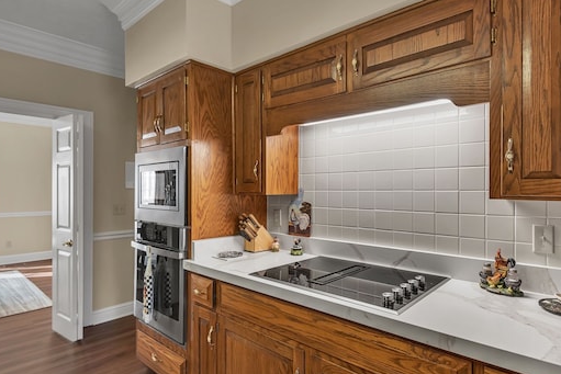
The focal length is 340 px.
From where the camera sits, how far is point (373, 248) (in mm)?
1873

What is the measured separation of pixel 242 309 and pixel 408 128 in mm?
1296

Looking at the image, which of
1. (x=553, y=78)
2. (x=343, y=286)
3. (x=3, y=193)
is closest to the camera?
(x=553, y=78)

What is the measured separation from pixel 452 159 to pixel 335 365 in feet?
3.63

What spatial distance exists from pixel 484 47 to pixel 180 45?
168 centimetres

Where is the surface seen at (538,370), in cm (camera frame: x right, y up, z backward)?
(67, -48, -81)

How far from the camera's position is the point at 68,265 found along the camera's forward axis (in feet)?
10.6

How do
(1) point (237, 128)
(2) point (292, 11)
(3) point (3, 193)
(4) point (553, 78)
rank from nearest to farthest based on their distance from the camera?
(4) point (553, 78)
(2) point (292, 11)
(1) point (237, 128)
(3) point (3, 193)

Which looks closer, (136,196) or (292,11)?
(292,11)

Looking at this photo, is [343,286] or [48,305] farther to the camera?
[48,305]

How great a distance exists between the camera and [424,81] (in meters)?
1.39

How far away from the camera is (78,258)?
317 cm

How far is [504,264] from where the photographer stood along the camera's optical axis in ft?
4.36

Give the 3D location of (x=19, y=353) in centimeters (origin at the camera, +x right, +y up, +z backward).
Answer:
(-213, -137, -289)

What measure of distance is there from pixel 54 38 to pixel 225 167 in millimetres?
2200

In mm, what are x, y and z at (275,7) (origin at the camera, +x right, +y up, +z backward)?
(-25, 1031, -1967)

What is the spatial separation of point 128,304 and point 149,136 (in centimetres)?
214

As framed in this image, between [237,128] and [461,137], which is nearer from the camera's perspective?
[461,137]

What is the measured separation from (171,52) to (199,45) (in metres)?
0.19

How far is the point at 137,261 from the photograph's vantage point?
259cm

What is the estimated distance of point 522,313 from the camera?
110cm

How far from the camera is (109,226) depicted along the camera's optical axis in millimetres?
3582

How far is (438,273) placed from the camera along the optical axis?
5.25 feet
